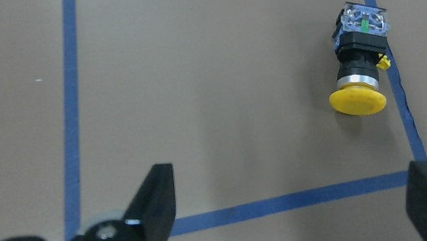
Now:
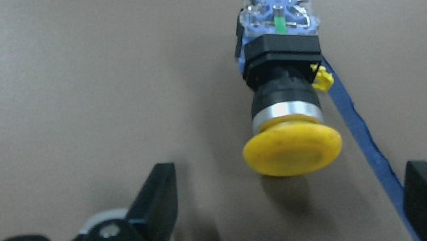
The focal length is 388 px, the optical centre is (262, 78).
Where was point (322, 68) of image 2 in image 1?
[385, 56]
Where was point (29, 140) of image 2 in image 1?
[214, 68]
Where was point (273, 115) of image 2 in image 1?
[350, 80]
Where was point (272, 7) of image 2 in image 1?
[362, 13]
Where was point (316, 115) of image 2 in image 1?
[374, 85]
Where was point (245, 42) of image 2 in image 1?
[341, 33]
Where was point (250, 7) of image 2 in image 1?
[348, 11]
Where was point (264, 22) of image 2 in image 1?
[355, 22]
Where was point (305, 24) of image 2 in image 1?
[380, 27]
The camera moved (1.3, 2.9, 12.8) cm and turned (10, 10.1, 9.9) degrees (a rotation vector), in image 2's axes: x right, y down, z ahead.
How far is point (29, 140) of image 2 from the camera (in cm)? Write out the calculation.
Same point in image 1: (214, 68)
Lens distortion: small
Corrected for the turn = (214, 68) rotated by (-10, -10.1, -9.9) degrees = (146, 152)
Disparity in x = 146 − 29 = 117 px
Pixels from centre = 146 − 262 = -116 px
Depth = (focal length × move right − pixels from centre × move ahead) ÷ disparity = (388 × 1.3 − (-116) × 12.8) ÷ 117 = (504.4 − (-1484.8)) ÷ 117 = 1989.2 ÷ 117 = 17.0 cm
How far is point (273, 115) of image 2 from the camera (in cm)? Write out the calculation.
Same point in image 1: (350, 80)
Lens distortion: small
Corrected for the turn = (350, 80) rotated by (-10, -10.1, -9.9) degrees = (286, 138)
Disparity in y = 138 − 115 = 23 px
Pixels from centre = 138 − 78 = 60 px
Depth = (focal length × move down − pixels from centre × move ahead) ÷ disparity = (388 × 2.9 − 60 × 12.8) ÷ 23 = (1125.2 − 768) ÷ 23 = 357.2 ÷ 23 = 15.5 cm
